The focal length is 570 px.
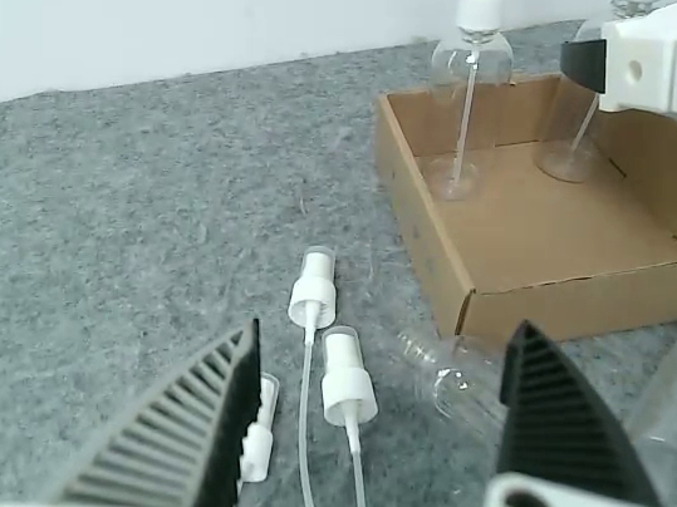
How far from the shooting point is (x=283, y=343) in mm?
252

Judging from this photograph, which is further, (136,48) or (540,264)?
(136,48)

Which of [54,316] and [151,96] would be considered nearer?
[54,316]

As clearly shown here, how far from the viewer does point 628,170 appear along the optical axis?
32.7 centimetres

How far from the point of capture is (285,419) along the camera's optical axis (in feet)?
0.761

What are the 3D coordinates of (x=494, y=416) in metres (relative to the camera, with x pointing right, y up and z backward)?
(0.063, -0.065, -0.232)

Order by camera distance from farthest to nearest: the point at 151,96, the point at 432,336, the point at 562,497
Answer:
the point at 151,96 > the point at 432,336 > the point at 562,497

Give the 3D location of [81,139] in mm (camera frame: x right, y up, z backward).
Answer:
(-160, 71, -349)

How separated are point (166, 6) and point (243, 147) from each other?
132 mm

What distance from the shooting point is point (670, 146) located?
0.296m

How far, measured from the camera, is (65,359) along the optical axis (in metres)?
0.250

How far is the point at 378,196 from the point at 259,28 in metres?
0.187

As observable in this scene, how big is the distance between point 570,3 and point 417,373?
1.195 feet

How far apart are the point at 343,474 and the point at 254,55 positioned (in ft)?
1.039

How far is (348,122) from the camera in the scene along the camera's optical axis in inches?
13.89

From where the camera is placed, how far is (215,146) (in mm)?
341

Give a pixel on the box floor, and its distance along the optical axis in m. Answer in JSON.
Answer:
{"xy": [550, 232], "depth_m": 0.301}

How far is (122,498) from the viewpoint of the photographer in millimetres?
76
